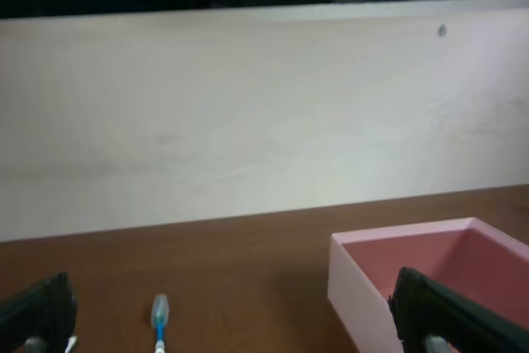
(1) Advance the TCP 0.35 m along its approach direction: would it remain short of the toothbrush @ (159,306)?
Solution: No.
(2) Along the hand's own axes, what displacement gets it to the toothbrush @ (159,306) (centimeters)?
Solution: 9.2 left; 25.1 down; 21.4 forward
